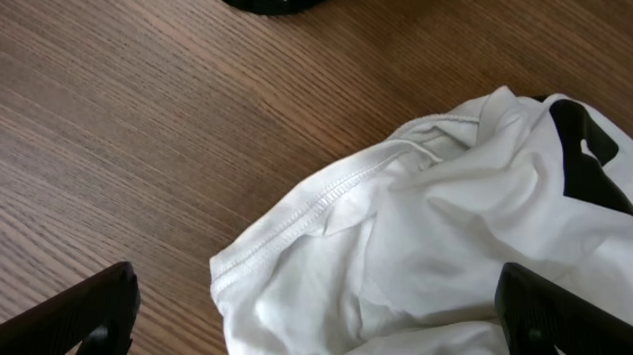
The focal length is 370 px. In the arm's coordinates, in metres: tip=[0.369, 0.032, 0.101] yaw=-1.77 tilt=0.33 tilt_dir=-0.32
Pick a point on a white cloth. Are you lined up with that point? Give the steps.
White cloth: pixel (446, 228)
Spot straight below the gripper: (310, 189)
Error right in the picture ≈ 0.069 m
Error up in the picture ≈ -0.017 m
Picture right, in the arm's axes = (cos(yaw), sin(yaw)) = (cos(-1.77), sin(-1.77)) = (-0.198, -0.980)
Picture up, in the arm's axes = (-sin(yaw), cos(yaw)) = (0.980, -0.198)
Move = error right * picture right + error up * picture up = 0.069 * (-0.198, -0.980) + (-0.017) * (0.980, -0.198) = (-0.030, -0.064) m
New position = tip + move = (0.369, 0.032) + (-0.030, -0.064) = (0.339, -0.032) m
Length of the move = sqrt((-0.030)^2 + (-0.064)^2) = 0.071 m
Lined up (within 0.02 m)? 0.071 >= 0.02, so no
